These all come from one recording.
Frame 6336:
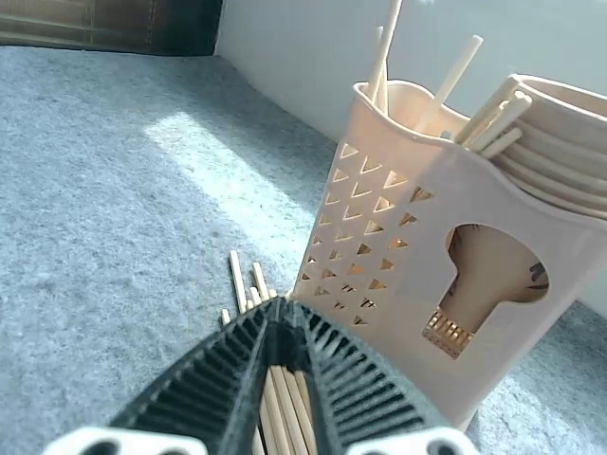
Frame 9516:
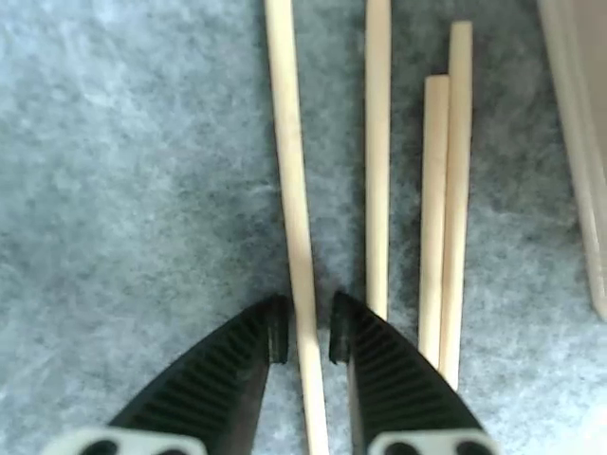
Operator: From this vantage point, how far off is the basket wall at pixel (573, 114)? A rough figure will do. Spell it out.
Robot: Eleven centimetres
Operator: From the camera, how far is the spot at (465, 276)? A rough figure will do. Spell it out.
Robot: Twelve centimetres
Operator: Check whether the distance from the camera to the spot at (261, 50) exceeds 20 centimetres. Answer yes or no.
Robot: No
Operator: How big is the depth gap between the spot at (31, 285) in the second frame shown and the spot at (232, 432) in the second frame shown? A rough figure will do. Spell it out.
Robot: Three centimetres
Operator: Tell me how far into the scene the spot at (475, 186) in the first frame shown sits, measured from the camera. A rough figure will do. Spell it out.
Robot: Nineteen centimetres
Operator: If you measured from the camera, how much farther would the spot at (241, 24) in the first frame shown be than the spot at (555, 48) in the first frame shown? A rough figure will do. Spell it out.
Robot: Twenty-eight centimetres
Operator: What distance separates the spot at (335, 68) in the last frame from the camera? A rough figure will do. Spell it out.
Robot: Ten centimetres
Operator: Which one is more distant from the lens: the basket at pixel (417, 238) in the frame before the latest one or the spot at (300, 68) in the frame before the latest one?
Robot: The spot at (300, 68) in the frame before the latest one
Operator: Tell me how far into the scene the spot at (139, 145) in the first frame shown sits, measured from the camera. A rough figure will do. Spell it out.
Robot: Forty-three centimetres
